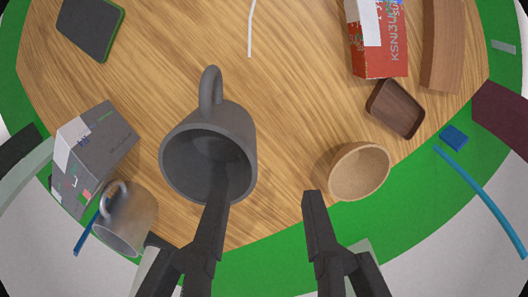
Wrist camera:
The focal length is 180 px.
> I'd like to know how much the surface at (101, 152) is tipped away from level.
Around 90 deg.
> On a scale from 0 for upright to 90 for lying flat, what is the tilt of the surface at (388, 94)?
Around 90 deg.
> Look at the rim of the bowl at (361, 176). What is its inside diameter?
Around 0.08 m.
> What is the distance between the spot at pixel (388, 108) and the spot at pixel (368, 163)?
Around 0.08 m.
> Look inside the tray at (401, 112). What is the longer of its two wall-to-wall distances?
Around 0.09 m.
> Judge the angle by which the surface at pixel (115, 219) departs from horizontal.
Around 90 deg.
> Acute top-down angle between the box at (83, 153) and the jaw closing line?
Around 35 deg.
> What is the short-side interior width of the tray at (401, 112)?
Around 0.05 m.
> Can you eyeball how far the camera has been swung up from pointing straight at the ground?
Around 31 deg.
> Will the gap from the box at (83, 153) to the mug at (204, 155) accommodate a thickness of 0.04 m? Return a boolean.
True
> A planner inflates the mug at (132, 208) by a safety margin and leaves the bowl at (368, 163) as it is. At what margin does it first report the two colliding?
Around 0.27 m.
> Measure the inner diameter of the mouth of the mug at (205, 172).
Around 0.08 m.
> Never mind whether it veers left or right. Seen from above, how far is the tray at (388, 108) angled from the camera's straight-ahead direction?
Around 65 deg.
